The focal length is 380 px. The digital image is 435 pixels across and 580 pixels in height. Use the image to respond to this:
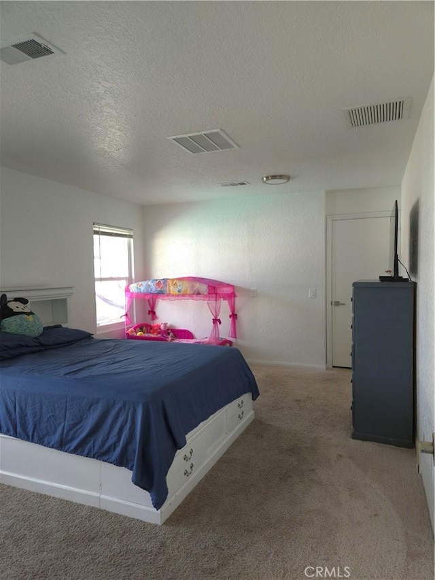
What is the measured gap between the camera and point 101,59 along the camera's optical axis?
196cm

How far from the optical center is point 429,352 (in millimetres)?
2223

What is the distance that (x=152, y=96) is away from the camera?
237cm

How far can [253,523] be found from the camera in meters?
2.14

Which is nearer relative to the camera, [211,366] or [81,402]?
[81,402]

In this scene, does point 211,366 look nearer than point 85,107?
No

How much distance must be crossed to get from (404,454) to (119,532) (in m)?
2.12

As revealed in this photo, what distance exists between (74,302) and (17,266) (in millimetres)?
927

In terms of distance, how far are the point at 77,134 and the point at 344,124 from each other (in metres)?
2.06

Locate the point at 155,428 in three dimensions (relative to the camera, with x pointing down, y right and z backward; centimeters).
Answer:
(78, -35, -214)

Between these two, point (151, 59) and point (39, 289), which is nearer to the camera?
point (151, 59)

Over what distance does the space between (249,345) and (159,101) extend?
392 centimetres

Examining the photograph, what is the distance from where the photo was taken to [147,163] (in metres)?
3.79

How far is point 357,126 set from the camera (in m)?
2.87

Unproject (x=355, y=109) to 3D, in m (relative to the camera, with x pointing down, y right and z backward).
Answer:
(-1.23, 0.94, -2.58)

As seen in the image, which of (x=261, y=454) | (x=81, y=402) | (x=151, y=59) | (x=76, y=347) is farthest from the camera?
(x=76, y=347)

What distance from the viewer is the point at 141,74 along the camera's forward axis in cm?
211

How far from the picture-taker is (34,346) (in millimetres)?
3480

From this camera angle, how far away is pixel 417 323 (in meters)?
2.89

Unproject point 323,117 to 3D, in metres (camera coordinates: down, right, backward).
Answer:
(-1.23, 0.75, -2.70)

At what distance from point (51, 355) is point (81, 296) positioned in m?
1.67

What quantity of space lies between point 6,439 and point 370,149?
3.73 m

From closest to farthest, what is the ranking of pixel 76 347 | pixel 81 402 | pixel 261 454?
pixel 81 402 → pixel 261 454 → pixel 76 347
